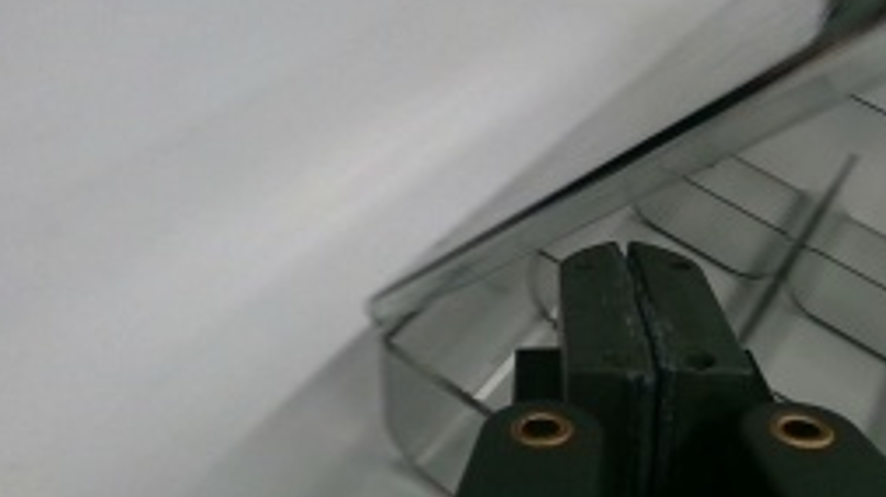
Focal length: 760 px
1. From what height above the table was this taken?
179 millimeters
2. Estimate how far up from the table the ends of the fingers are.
94 millimeters
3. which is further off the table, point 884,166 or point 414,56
Point 884,166
